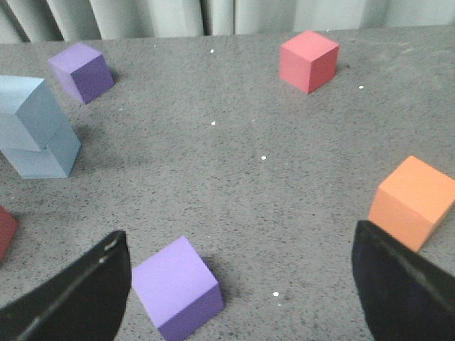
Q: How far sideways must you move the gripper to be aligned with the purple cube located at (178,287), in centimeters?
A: Best guess: 5.5 cm to the left.
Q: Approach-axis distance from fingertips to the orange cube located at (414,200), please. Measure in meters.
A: Around 0.223 m to go.
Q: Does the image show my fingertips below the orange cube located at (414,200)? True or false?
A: True.
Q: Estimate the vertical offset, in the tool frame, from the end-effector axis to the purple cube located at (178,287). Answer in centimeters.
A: Move 14.9 cm down.
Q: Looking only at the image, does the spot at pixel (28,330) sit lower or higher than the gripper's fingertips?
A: In the image, the spot at pixel (28,330) appears lower than the gripper's fingertips.
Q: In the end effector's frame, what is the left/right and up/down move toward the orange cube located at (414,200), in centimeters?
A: It's 16.6 cm to the right and 9.8 cm down.
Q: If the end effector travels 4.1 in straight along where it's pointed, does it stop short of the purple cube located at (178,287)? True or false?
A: True.
